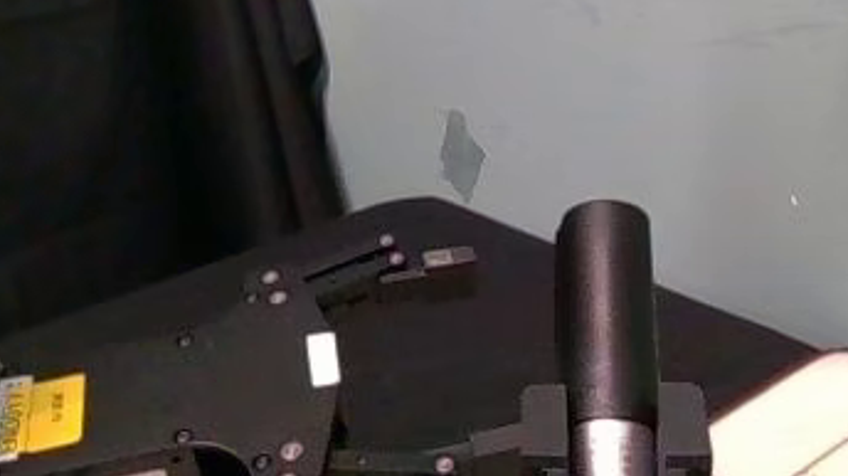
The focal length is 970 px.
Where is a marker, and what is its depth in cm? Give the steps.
Position in the image: (605, 366)
Edge pixels: (571, 408), (657, 404)
Size in the image = √((657 - 571)² + (408 - 404)²) = 86 px
Real size ≈ 1.4 cm
Depth = focal length × real size / size in the image = 970 × 1.4 / 86 = 15.8 cm
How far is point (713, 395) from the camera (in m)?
0.469
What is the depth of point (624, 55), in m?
0.581
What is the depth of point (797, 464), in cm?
41.1
